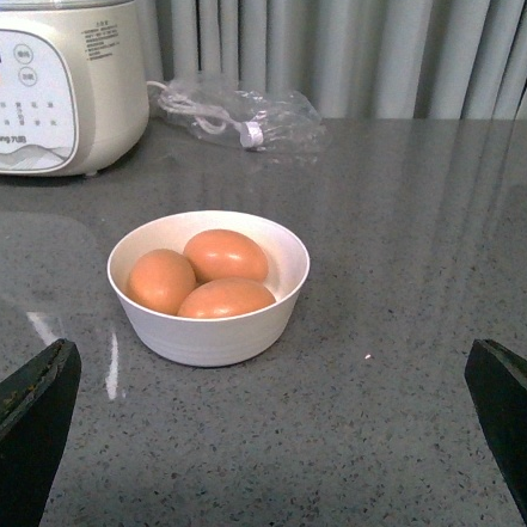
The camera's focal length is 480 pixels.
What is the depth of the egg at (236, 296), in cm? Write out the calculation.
Real span ≈ 4.8 cm
Edge pixels: (182, 303), (269, 292)
Span in the image = √((269 − 182)² + (303 − 292)²) = 88 px
Distance from the camera = focal length × real span / span in the image = 480 × 4.8 / 88 = 26.2 cm
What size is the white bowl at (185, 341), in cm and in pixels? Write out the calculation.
Real span ≈ 10.6 cm
Edge pixels: (114, 288), (299, 288)
Span in the image = 299 − 114 = 185 px
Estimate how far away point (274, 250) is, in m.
0.307
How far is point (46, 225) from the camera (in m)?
0.412
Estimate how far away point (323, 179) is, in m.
0.498
